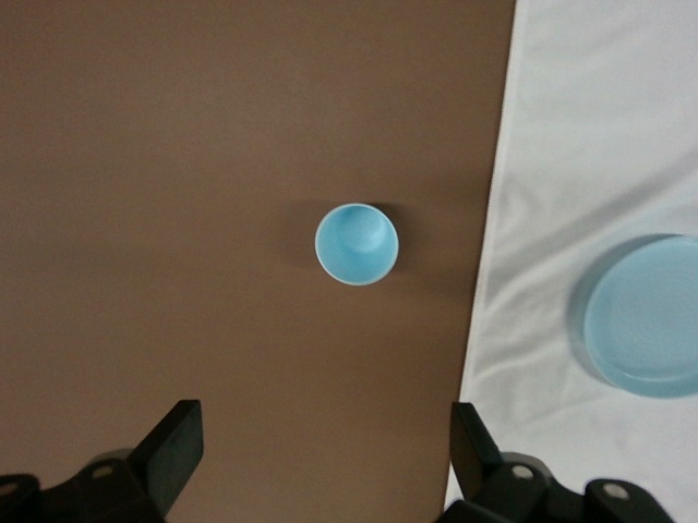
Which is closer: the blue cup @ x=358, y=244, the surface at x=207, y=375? the blue cup @ x=358, y=244
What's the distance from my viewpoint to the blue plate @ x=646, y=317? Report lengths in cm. approx. 45.8 centimeters
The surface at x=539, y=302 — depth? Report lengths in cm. approx. 46.9 centimeters
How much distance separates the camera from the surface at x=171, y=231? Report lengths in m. approx. 0.485 meters
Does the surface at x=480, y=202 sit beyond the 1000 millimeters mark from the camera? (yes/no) no
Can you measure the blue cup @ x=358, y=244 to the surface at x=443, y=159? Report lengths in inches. approx. 4.9 inches
